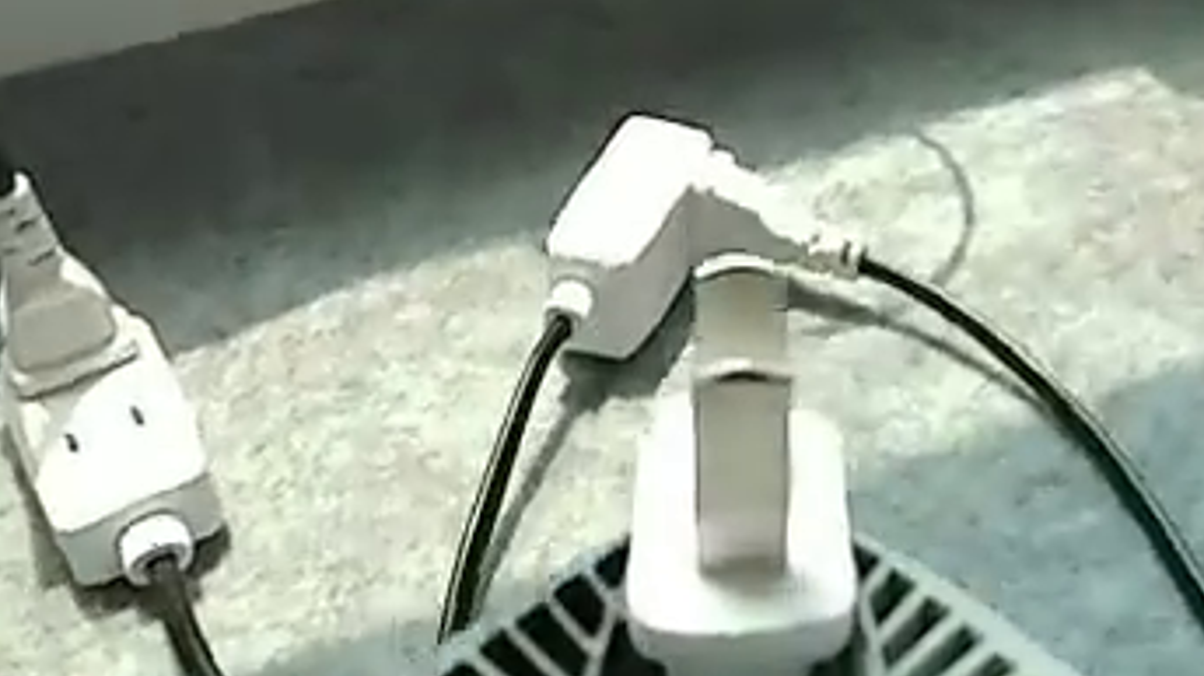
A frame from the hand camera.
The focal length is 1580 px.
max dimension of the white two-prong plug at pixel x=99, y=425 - 2.8 inches
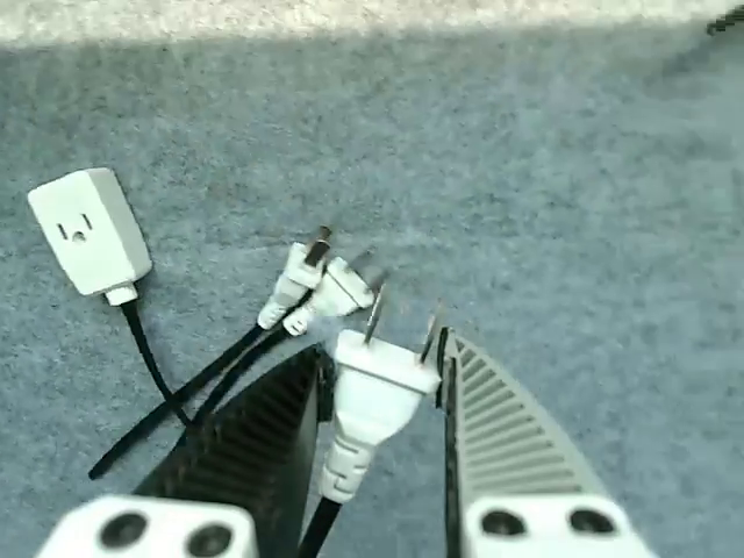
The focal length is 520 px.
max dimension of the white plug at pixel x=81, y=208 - 2.1 inches
